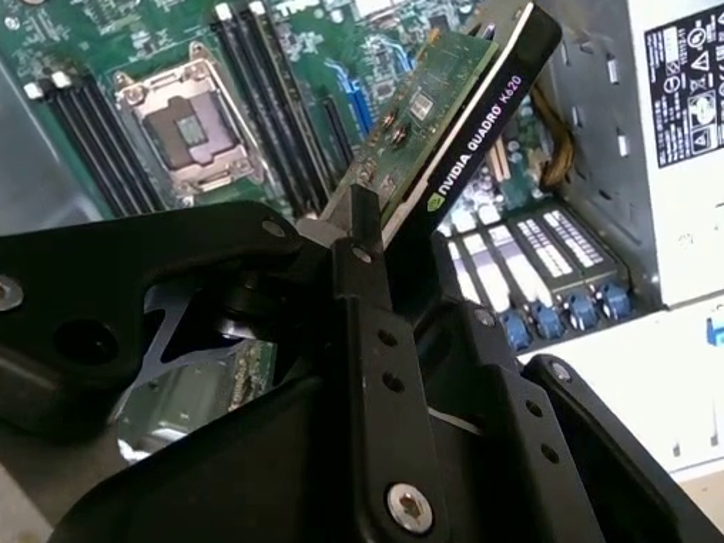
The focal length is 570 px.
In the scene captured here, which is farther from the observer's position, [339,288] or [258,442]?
[339,288]

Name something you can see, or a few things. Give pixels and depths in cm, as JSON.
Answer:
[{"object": "power supply", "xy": [670, 126], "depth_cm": 25.3}]

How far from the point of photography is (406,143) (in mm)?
156

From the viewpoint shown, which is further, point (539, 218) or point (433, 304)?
point (539, 218)

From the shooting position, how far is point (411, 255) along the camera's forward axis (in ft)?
0.479

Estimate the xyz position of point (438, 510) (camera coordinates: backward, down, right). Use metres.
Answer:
(-0.067, 0.028, 0.009)

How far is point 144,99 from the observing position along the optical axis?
0.373 metres

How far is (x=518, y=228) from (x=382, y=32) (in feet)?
0.551

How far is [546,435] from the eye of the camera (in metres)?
0.087

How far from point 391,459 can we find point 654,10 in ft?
0.789

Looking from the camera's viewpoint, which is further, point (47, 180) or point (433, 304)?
point (47, 180)

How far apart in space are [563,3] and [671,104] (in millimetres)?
90

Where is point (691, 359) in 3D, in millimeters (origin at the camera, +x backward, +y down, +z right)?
(-538, 85, 318)

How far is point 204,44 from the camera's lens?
36.1 centimetres

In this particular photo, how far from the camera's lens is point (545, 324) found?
32.7 centimetres

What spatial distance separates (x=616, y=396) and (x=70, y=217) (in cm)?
50.5

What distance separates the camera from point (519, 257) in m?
0.381

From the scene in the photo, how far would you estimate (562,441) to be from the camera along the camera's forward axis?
0.088 m
